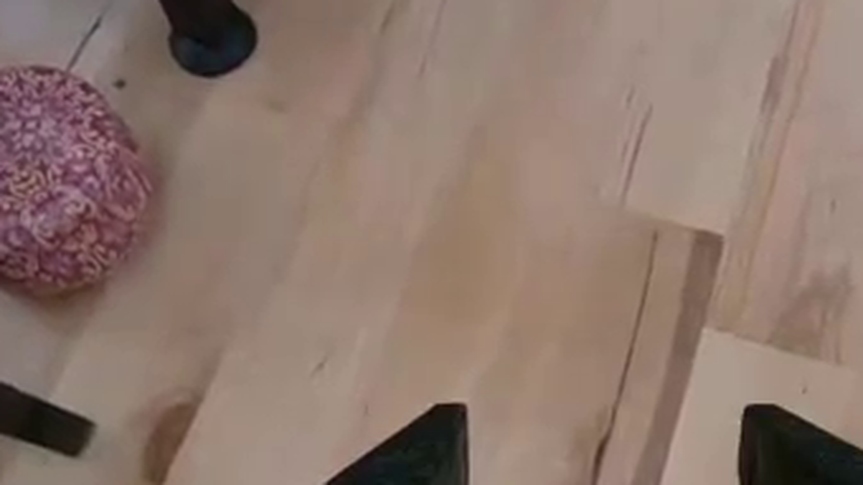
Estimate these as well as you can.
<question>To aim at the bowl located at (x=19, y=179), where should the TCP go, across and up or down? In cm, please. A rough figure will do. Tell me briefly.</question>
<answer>Slide 15 centimetres left and 1 centimetre up.</answer>
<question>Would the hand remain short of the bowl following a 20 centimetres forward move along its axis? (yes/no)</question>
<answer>No.</answer>
